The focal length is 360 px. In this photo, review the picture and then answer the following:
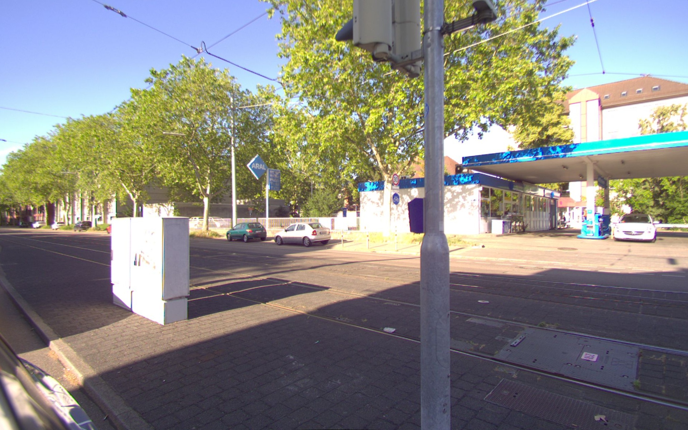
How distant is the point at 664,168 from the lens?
24424 millimetres

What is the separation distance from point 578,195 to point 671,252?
41.6 m

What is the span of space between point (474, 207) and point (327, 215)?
42.4 feet

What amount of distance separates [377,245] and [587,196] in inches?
1714

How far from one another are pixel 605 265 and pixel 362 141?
14.4 m

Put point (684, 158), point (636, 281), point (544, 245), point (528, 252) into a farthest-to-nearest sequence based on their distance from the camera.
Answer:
point (684, 158)
point (544, 245)
point (528, 252)
point (636, 281)

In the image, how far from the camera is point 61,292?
6.96 metres

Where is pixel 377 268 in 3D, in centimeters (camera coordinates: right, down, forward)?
(109, 149, 993)

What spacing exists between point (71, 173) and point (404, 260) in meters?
65.3

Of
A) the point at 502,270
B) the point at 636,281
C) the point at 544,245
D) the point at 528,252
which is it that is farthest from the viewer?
the point at 544,245

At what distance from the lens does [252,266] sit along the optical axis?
10.8 m

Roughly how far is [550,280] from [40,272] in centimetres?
1302

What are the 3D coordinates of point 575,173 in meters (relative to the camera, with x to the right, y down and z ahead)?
(17.95, -2.95, 27.08)

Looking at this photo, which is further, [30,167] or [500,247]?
[30,167]

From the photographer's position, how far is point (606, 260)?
1251 cm

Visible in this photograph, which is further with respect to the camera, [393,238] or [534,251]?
[393,238]

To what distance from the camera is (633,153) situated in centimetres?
1908

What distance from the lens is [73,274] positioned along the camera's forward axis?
31.1 feet

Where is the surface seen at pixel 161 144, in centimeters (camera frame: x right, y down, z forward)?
(-1413, -538, 2845)

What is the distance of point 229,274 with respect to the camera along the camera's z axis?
925 cm

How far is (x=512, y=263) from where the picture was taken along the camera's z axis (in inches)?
494

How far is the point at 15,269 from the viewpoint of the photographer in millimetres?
11087
